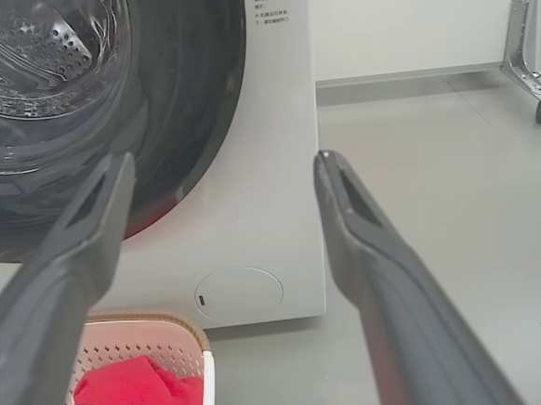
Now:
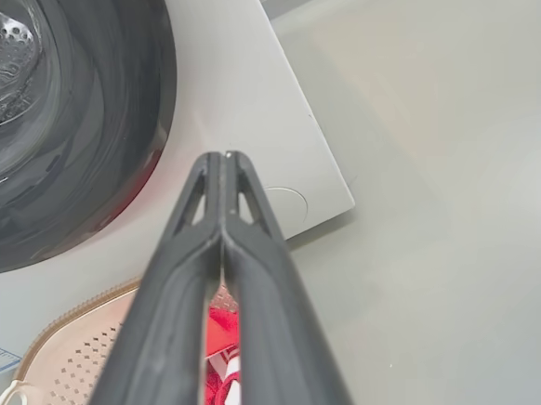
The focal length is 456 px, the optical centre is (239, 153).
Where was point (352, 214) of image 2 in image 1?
[320, 320]
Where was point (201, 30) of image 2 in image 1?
[255, 106]
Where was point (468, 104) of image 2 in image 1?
[454, 252]
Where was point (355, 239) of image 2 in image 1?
[314, 345]
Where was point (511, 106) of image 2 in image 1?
[493, 268]
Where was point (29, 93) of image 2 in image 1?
[76, 103]
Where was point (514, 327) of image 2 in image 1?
out of view
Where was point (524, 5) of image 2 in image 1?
[525, 180]
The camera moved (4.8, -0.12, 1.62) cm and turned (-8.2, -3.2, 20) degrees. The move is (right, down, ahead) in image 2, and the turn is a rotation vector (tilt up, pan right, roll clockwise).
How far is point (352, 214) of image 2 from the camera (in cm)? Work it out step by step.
In image 1: (320, 320)
Lens distortion: small
Without the rotation = (320, 320) rotated by (8.2, 3.2, -20) degrees = (383, 212)
Disparity in x = 383 - 352 = 31 px
Pixels from centre = 383 - 239 = 144 px
Depth = (focal length * move right - pixels from centre * move ahead) / disparity = (456 * 4.8 - 144 * 1.62) / 31 = (2188.8 - 233.28) / 31 = 1955.52 / 31 = 63.1 cm
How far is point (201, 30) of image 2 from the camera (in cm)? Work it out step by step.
In image 1: (255, 106)
Lens distortion: small
Without the rotation = (255, 106) rotated by (8.2, 3.2, -20) degrees = (252, 32)
Disparity in x = 252 - 201 = 51 px
Pixels from centre = 252 - 239 = 13 px
Depth = (focal length * move right - pixels from centre * move ahead) / disparity = (456 * 4.8 - 13 * 1.62) / 51 = (2188.8 - 21.06) / 51 = 2167.74 / 51 = 42.5 cm
